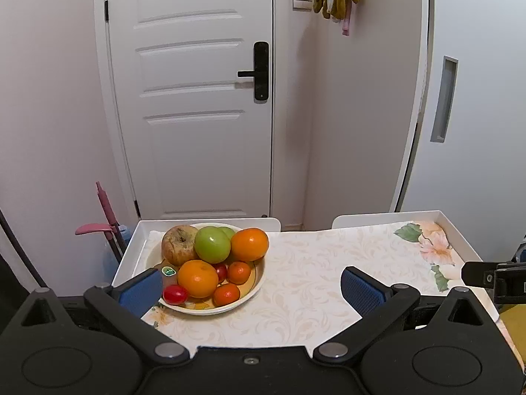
- more remote of the brown apple at 179,245 and the cherry tomato: the brown apple
- camera proximity the white door vs the green apple at 213,245: the green apple
- the cream bowl distance to camera: 36.8cm
- the green apple at 213,245 - width: 5.4cm
